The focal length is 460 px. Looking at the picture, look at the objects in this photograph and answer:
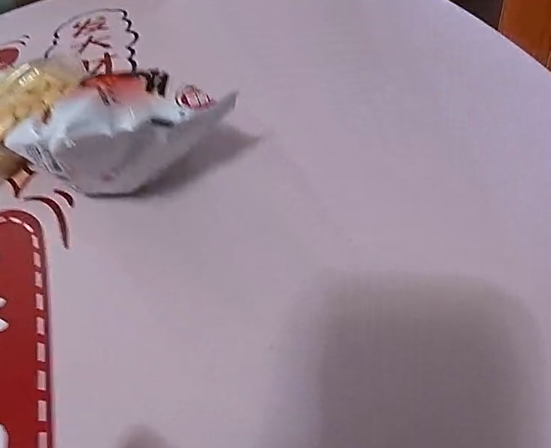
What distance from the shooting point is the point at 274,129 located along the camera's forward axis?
0.27 meters

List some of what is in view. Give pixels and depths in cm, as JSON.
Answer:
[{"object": "crinkled bag", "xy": [115, 138], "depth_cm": 17.8}]

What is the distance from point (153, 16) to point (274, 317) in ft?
1.18

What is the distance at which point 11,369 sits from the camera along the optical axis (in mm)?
156

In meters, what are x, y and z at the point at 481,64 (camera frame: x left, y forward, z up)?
(-0.182, 0.360, 0.148)

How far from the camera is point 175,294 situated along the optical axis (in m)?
0.18

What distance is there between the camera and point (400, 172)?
9.61 inches

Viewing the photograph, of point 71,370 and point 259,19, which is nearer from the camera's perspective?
point 71,370

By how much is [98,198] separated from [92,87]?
0.203 feet

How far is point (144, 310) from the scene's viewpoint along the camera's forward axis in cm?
17.8

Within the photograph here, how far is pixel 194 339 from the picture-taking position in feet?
0.55

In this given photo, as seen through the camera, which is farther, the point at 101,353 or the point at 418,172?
the point at 418,172

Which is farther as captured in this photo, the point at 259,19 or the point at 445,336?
the point at 259,19

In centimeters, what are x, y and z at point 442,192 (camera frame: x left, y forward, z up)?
(-8.9, 23.4, 2.0)

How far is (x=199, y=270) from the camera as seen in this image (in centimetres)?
19.3

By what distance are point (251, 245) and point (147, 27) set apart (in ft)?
0.96

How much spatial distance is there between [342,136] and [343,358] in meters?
0.14

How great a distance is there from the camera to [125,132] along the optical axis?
0.18 meters
